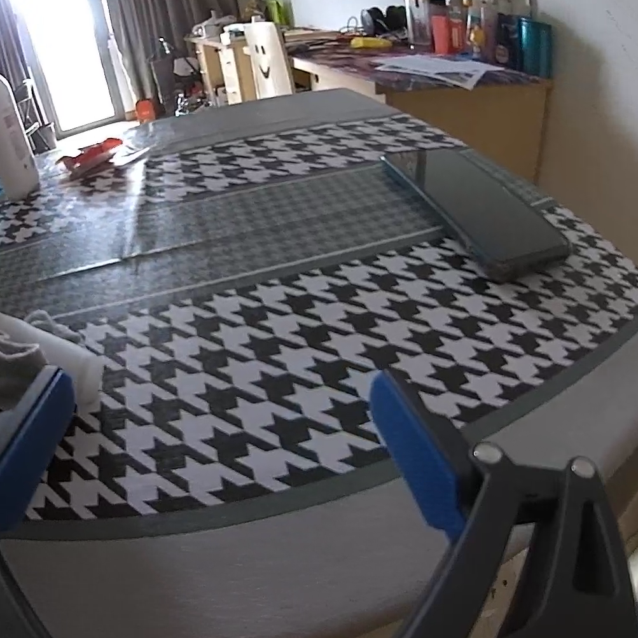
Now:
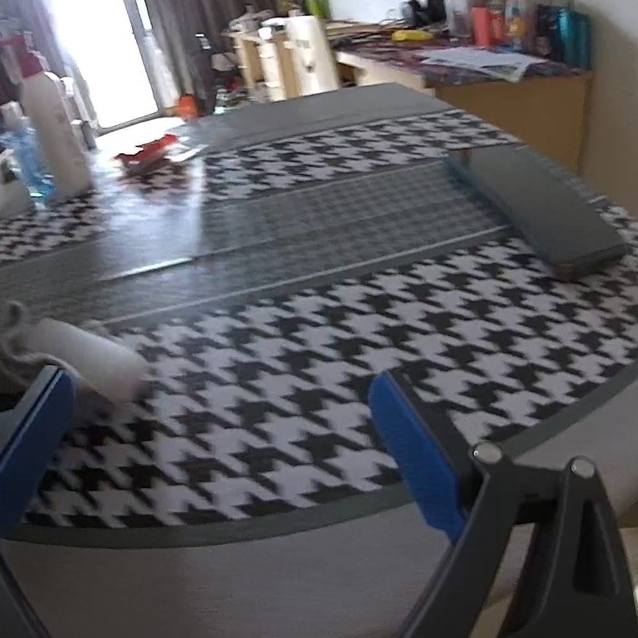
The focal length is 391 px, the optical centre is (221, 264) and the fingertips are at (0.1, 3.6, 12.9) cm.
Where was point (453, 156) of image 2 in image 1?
[391, 159]
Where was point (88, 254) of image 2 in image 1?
[27, 255]
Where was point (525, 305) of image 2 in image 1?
[455, 306]
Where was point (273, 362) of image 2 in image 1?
[190, 361]
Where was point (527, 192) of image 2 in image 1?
[465, 194]
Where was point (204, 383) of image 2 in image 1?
[123, 381]
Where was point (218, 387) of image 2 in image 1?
[135, 385]
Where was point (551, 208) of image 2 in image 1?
[489, 210]
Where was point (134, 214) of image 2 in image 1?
[73, 216]
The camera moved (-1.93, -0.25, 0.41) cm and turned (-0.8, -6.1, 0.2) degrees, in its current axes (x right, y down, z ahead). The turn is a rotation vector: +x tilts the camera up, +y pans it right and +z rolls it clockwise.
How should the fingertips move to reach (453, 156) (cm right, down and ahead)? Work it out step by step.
In image 1: (391, 159)
Lens distortion: too large to triangulate
Estimated depth ≈ 26.3 cm
Right of the camera ≈ 18.5 cm
Down from the camera ≈ -8.6 cm
Offset = (right, down, depth) - fingertips = (18.5, -8.6, 26.3) - (0.1, 3.6, 12.9) = (18.4, -12.2, 13.4) cm
Between the fingers? no
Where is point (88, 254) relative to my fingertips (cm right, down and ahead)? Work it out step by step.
In image 1: (27, 255)
Lens distortion: too large to triangulate
Estimated depth ≈ 29.9 cm
Right of the camera ≈ -10.6 cm
Down from the camera ≈ -0.8 cm
Offset = (right, down, depth) - fingertips = (-10.6, -0.8, 29.9) - (0.1, 3.6, 12.9) = (-10.7, -4.4, 17.0) cm
Between the fingers? no
